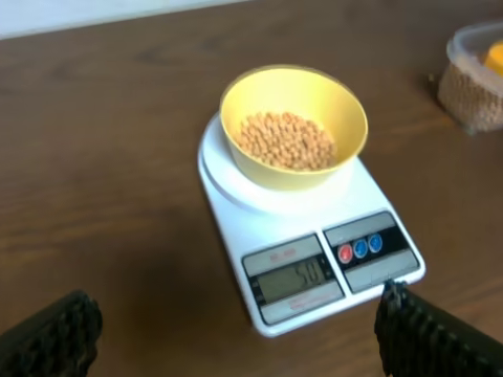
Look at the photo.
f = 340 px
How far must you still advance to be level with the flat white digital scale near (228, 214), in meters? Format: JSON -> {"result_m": 0.181}
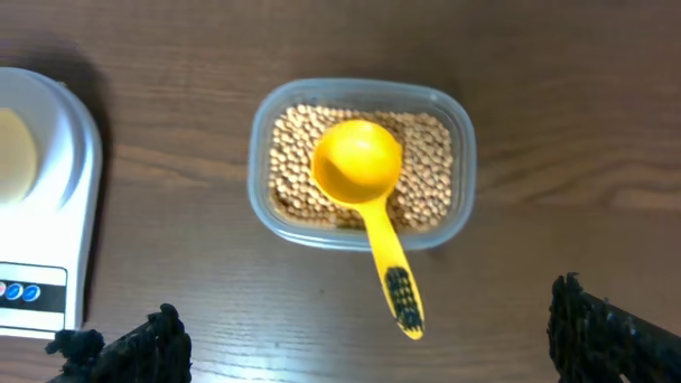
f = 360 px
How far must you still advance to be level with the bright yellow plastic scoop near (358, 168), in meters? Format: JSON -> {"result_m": 0.185}
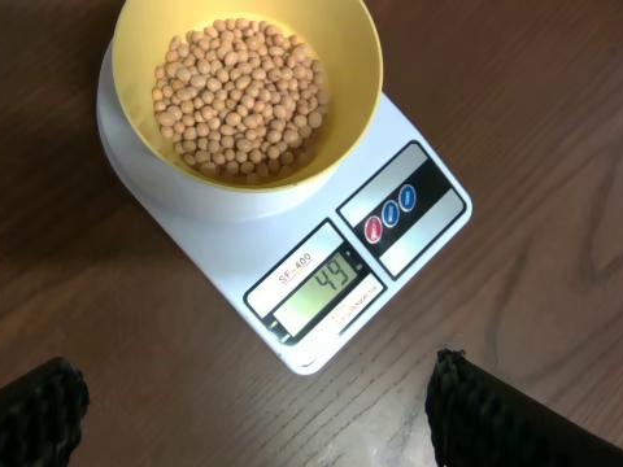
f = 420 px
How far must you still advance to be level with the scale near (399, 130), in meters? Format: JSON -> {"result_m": 0.185}
